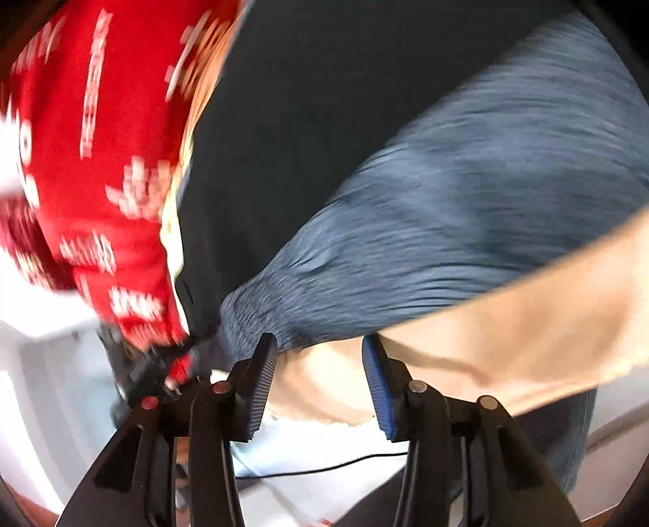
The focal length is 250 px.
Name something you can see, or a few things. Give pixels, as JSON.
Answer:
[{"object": "pants", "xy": [325, 122]}, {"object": "grey band", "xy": [487, 183]}, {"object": "black cable", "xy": [324, 469]}]

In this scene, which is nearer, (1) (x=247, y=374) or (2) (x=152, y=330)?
(1) (x=247, y=374)

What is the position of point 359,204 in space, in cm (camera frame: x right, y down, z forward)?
(1.9, -3.4, 11.5)

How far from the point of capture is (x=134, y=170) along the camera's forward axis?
37.6 cm

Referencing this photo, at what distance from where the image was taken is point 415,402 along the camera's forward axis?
0.068 meters

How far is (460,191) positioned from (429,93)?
0.168 feet

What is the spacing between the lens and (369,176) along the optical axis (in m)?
0.111

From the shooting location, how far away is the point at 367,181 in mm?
112

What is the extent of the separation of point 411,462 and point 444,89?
142 mm

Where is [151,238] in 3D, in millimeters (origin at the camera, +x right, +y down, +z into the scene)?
(-488, -106, 595)

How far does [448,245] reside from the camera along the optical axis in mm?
92

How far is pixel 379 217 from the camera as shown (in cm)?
10.9

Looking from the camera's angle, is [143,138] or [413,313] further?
[143,138]

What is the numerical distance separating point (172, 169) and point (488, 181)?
0.534 meters

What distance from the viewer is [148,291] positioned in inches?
36.12

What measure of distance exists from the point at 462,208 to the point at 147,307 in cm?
137.6

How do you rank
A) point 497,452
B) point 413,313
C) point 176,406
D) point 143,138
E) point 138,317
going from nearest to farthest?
point 497,452, point 176,406, point 413,313, point 143,138, point 138,317

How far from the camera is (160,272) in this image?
2.583ft
